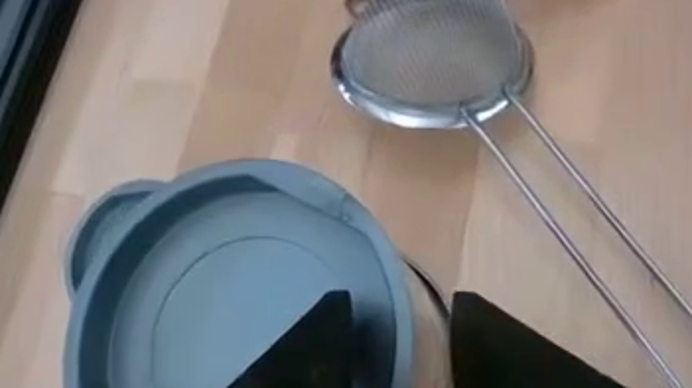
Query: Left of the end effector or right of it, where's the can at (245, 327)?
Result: left
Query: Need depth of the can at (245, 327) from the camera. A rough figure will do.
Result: 11 centimetres
